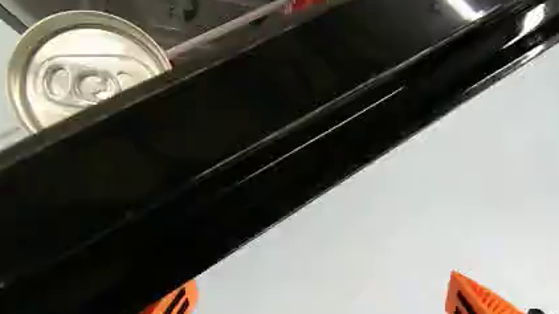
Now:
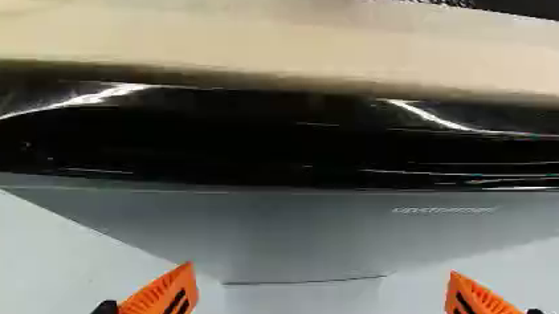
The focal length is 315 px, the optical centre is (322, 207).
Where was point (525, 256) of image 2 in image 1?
[454, 146]
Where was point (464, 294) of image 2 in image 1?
on the gripper
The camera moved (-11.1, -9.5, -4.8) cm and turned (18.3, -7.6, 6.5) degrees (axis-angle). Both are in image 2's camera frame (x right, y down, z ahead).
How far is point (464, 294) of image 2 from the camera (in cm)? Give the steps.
Match in image 1: it moves with the camera, so can't triangulate
Estimated depth ~ 16.1 cm
